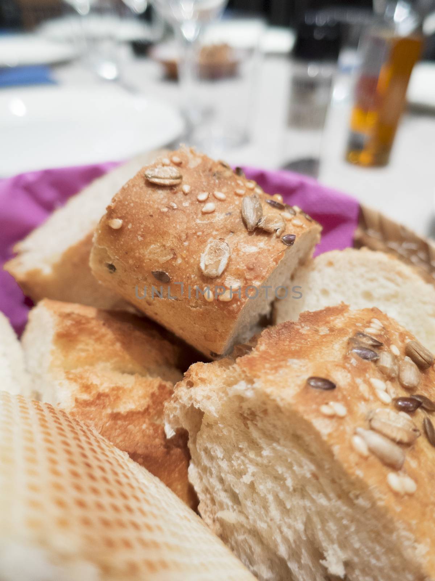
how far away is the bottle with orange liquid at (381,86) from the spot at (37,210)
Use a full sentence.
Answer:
The distance from the spot at (37,210) to the bottle with orange liquid at (381,86) is 0.405m.
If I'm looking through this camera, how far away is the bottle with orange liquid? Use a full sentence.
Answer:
The bottle with orange liquid sits 0.598m from the camera.
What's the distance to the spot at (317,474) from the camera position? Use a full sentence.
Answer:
From the look of it, the spot at (317,474) is 0.250m from the camera.
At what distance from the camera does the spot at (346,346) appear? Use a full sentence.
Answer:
In this image, the depth of the spot at (346,346) is roughly 0.274m.
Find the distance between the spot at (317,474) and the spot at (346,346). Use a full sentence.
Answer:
Going straight from the spot at (317,474) to the spot at (346,346) covers 0.065m.
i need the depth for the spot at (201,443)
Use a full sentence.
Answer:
The camera sees the spot at (201,443) at a depth of 0.293m.
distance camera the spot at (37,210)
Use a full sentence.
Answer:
The estimated depth of the spot at (37,210) from the camera is 0.433m.
